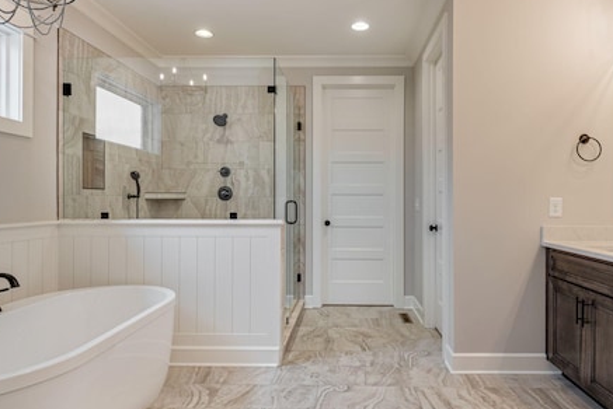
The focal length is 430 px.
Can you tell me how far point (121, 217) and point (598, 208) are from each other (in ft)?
10.7

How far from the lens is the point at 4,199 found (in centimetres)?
263

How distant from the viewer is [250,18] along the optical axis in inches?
133

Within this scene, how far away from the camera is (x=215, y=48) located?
13.4ft

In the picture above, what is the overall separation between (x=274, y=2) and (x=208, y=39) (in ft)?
3.40

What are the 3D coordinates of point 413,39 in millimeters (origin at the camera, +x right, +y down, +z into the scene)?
(958, -1476, 3647)

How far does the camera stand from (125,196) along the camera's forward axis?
341cm

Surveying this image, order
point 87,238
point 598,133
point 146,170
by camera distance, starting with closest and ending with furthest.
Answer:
point 598,133, point 87,238, point 146,170

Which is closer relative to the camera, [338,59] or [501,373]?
[501,373]

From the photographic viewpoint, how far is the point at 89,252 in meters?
3.05

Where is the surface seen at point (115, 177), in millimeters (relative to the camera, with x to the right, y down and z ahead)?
(-1398, -214, 3387)

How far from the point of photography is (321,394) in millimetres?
2491

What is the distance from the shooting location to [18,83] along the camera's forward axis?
2.69 meters

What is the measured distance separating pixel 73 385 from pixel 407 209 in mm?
3171

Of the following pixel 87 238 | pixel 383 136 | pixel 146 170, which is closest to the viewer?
pixel 87 238

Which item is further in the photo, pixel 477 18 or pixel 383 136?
pixel 383 136

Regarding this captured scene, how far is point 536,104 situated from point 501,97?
0.22m

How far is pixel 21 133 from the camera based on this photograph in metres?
2.70

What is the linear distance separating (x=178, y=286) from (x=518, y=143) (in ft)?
7.85

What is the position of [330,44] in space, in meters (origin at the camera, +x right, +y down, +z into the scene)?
(0.23, -1.48, 3.84)

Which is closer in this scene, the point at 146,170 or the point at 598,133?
the point at 598,133

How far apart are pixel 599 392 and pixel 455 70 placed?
6.37 ft

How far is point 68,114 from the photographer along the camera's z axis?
3061 mm
